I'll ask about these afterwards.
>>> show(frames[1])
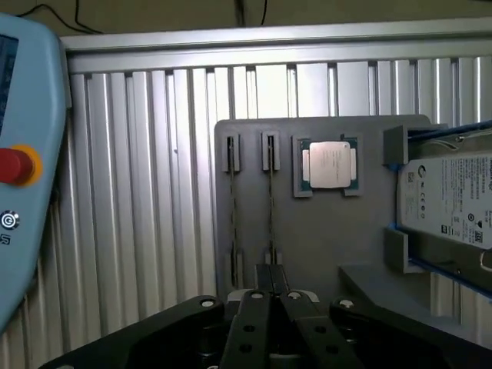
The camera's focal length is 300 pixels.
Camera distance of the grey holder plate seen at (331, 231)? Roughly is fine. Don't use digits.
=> two hundred ninety-two millimetres
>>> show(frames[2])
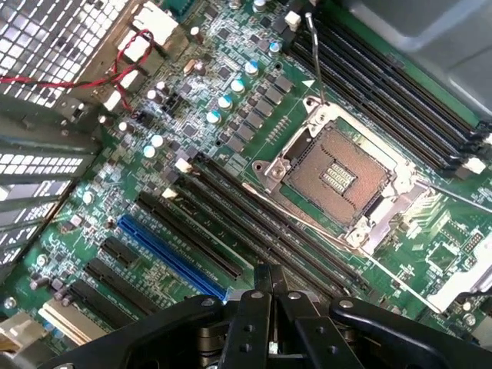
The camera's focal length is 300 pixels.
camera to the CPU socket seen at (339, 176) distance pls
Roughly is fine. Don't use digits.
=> two hundred eight millimetres
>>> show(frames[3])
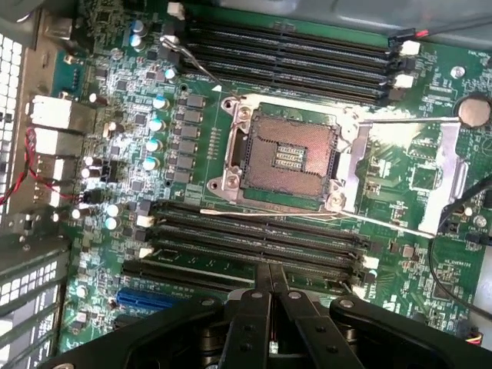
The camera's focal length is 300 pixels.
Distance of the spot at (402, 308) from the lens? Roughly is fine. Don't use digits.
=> two hundred eight millimetres
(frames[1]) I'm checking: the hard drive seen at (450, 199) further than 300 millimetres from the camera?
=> no
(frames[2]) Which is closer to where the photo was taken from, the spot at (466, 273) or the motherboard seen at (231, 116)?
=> the spot at (466, 273)
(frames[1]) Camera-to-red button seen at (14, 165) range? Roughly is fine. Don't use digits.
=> two hundred forty-three millimetres
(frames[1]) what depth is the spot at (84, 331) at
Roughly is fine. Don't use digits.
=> three hundred seven millimetres
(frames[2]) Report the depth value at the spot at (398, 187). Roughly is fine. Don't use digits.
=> two hundred three millimetres
